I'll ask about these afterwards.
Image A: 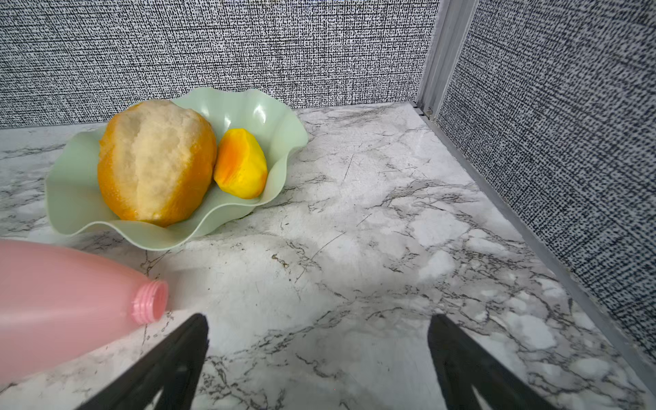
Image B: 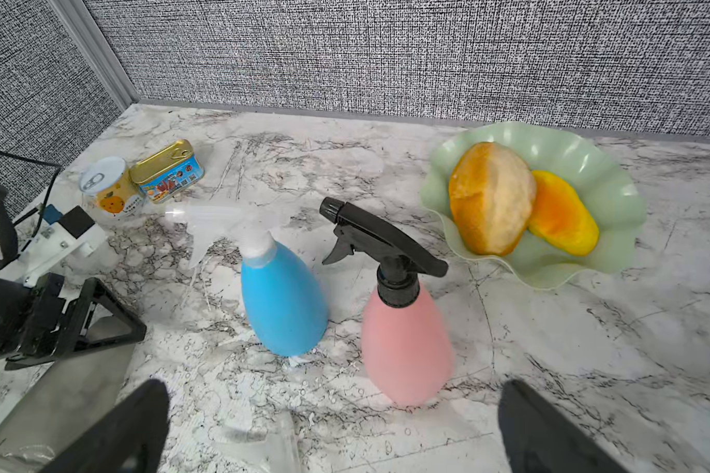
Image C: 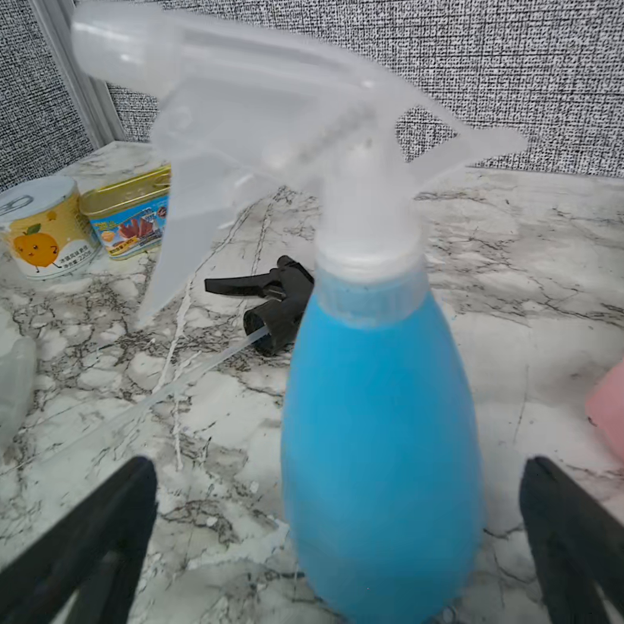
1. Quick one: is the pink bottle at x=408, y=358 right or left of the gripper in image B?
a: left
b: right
b: right
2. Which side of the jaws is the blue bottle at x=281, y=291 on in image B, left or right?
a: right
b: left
b: left
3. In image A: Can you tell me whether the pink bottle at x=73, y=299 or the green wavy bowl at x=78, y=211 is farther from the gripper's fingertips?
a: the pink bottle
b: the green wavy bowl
b: the green wavy bowl
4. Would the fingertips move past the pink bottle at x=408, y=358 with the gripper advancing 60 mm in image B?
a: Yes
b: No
b: No
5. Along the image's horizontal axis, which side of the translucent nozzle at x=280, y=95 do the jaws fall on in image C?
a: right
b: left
a: right
